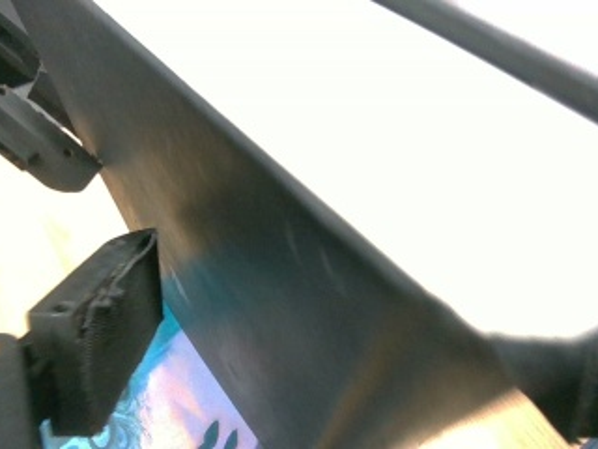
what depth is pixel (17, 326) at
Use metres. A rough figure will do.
around 0.27 metres

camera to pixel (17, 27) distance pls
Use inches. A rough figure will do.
around 6 inches

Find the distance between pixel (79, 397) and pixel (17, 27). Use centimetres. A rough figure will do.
around 15 centimetres

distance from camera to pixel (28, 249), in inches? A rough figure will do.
around 12 inches

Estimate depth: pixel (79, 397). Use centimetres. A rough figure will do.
around 6 centimetres

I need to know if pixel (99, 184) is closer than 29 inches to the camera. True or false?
true

